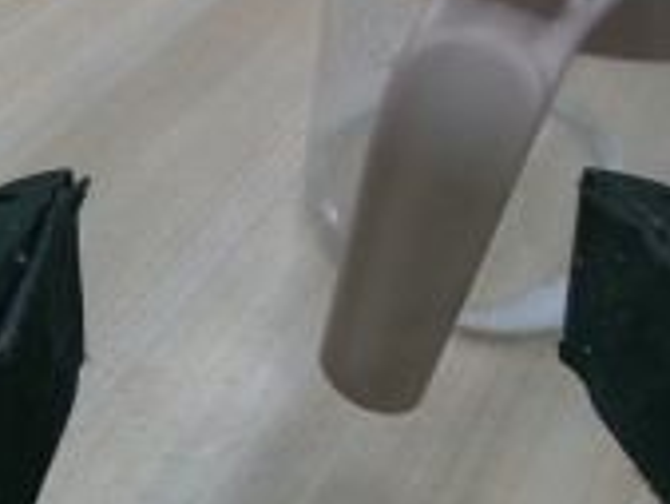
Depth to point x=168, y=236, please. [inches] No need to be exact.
7 inches.

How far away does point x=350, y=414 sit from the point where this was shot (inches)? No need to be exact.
7 inches.

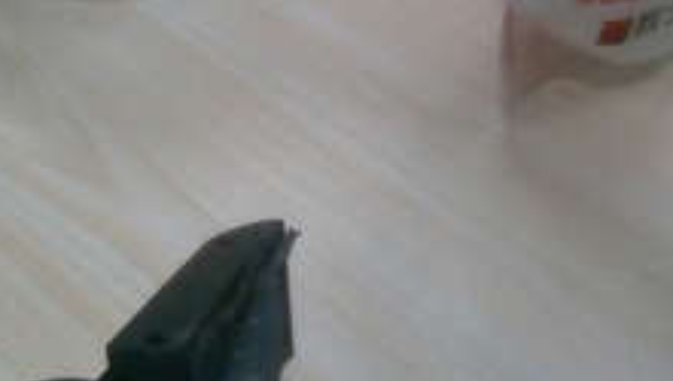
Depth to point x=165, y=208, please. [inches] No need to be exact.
7 inches.

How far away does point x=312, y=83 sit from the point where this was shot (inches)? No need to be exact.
8 inches.

